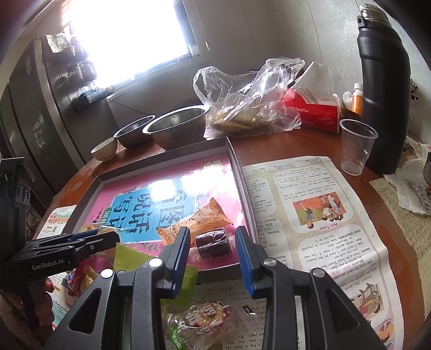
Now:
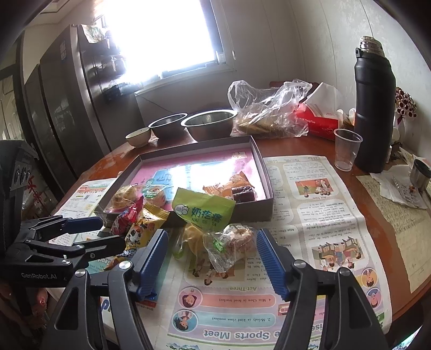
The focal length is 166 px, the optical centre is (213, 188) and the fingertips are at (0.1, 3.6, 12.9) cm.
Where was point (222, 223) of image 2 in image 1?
[183, 299]
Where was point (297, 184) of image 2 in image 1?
[296, 206]
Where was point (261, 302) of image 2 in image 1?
out of view
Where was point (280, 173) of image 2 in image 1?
[270, 190]
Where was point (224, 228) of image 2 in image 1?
[184, 312]
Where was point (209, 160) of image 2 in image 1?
[177, 175]
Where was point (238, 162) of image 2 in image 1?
[212, 176]
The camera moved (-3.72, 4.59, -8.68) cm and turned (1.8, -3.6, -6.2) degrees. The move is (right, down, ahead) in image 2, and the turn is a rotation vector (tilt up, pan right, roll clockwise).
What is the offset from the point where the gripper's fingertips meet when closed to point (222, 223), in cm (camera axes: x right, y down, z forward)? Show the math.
Same point in image 1: (183, 299)
Lens distortion: too large to triangulate
Depth by eye ≈ 19.6 cm
Right of the camera = (x − centre x) × depth ÷ focal length = (222 − 213) × 19.6 ÷ 166 = 1.1 cm
Down from the camera = (y − centre y) × depth ÷ focal length = (223 − 188) × 19.6 ÷ 166 = 4.1 cm
From the fingertips = (right, down, depth) − fingertips = (1.1, 4.1, 19.6) − (0.1, 3.6, 12.9) = (1.0, 0.5, 6.7) cm
Would the fingertips close on that exact spot? no
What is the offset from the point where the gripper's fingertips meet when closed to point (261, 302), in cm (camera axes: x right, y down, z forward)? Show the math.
Same point in image 1: out of view, so can't triangulate
Depth by eye ≈ 13.4 cm
Right of the camera ≈ 4.8 cm
Down from the camera ≈ 11.6 cm
From the fingertips = (right, down, depth) − fingertips = (4.8, 11.6, 13.4) − (0.1, 3.6, 12.9) = (4.7, 8.0, 0.5) cm
Would the fingertips close on that exact spot? no
